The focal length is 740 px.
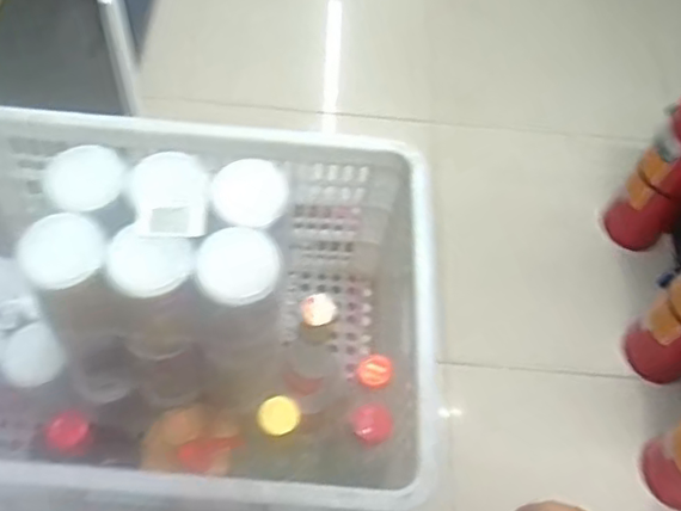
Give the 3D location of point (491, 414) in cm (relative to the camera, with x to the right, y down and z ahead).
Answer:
(28.5, 29.9, 147.1)

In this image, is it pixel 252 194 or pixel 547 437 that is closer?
pixel 252 194

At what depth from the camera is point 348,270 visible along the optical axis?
93.5cm

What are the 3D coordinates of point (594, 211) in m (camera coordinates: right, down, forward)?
(0.575, -0.104, 1.712)

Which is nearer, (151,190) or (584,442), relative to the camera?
(151,190)

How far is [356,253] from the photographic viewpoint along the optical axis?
93.0 cm

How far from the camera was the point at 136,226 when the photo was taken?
558 mm

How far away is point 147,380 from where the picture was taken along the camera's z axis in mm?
695

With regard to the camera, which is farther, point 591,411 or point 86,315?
point 591,411

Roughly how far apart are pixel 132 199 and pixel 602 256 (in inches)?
55.20

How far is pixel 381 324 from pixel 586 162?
956 millimetres

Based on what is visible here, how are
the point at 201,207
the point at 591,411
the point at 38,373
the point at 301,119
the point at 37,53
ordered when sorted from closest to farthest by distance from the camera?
1. the point at 201,207
2. the point at 38,373
3. the point at 37,53
4. the point at 591,411
5. the point at 301,119

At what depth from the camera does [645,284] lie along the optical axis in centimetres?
170.3

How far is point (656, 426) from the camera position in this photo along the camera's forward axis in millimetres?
1395

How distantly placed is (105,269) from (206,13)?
4.287 ft

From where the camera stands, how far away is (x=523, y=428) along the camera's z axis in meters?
1.457

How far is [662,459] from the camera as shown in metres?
1.352

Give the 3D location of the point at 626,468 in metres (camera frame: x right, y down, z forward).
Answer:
(0.508, 0.375, 1.401)

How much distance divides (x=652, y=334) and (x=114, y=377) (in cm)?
101.4

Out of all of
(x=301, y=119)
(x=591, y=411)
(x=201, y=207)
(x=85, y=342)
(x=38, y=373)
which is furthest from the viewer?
(x=301, y=119)

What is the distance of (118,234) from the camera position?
55.3 cm

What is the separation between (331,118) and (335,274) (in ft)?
2.910

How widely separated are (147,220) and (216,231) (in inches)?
2.11
